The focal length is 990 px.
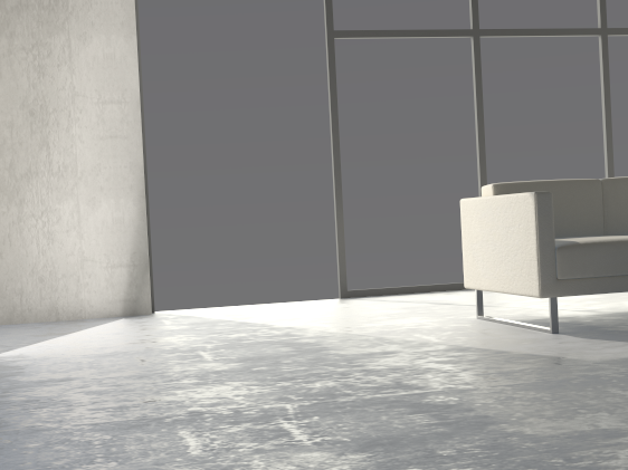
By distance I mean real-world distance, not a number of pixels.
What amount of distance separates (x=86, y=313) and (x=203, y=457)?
393 cm

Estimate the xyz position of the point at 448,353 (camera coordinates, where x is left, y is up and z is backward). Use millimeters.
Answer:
(-499, -440, -3694)

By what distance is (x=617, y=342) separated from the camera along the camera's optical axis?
12.4 ft

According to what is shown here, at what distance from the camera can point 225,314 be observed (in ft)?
19.1

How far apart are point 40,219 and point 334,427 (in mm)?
3869

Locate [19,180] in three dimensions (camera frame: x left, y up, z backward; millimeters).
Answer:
(1758, 326, -5871)

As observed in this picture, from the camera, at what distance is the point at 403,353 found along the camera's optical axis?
12.3ft

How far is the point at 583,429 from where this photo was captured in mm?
2311

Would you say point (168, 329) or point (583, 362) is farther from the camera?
point (168, 329)

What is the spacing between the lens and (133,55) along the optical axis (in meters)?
6.04

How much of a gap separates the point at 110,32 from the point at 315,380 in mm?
3492

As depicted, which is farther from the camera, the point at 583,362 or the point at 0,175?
the point at 0,175

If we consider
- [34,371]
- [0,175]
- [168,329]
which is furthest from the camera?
[0,175]

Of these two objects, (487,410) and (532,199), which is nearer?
(487,410)

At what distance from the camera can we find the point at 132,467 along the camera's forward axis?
214cm

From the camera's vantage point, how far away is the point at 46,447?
239 centimetres

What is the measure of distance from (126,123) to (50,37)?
26.7 inches

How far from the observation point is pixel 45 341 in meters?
4.83

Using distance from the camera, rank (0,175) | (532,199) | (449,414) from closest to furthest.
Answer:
(449,414) < (532,199) < (0,175)

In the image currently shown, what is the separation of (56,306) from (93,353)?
1.80 meters

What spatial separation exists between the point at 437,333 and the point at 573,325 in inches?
23.8

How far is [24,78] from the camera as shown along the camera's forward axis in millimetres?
5878

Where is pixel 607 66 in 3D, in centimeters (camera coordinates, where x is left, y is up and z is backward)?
(-205, 118, -700)
